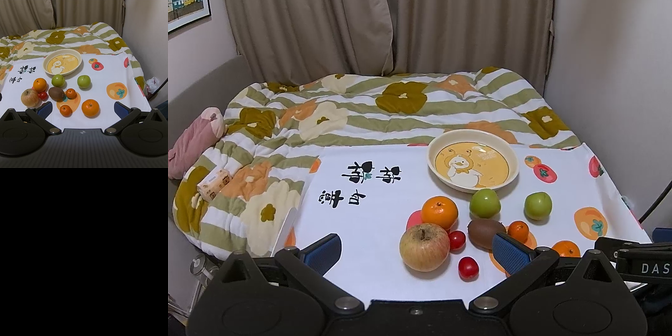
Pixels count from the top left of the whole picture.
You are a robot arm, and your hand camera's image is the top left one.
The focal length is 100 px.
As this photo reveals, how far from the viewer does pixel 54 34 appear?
1038 mm

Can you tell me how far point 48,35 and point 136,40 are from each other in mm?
1123

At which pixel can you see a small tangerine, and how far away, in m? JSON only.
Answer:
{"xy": [70, 92], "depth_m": 0.346}

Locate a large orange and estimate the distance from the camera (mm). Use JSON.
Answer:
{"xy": [39, 84], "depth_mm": 354}

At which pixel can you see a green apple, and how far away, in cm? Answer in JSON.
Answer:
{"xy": [58, 80], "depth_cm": 36.2}

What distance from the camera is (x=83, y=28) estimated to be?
113.9 centimetres

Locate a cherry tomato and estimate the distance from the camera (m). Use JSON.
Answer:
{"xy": [43, 95], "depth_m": 0.345}

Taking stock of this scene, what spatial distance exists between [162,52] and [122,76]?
54.3cm

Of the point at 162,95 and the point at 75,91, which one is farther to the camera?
the point at 162,95

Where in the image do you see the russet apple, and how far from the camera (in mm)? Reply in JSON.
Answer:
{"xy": [29, 97], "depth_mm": 300}

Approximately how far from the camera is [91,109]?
293 millimetres

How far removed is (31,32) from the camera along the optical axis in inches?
46.59

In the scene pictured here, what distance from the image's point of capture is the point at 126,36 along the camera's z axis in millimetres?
1203

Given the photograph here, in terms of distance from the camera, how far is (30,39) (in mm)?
1037

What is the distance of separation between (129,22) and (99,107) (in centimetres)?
127.1

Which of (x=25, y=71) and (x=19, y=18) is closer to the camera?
(x=25, y=71)

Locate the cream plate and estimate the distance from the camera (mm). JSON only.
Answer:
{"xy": [46, 61], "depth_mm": 471}

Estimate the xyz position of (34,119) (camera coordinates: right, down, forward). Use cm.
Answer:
(-4.1, 3.0, 6.9)

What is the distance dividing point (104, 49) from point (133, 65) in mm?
305

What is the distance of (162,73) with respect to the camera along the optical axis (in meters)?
0.614

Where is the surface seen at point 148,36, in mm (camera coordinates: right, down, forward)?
(643, -455, 703)

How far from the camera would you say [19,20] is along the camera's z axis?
107.3 centimetres
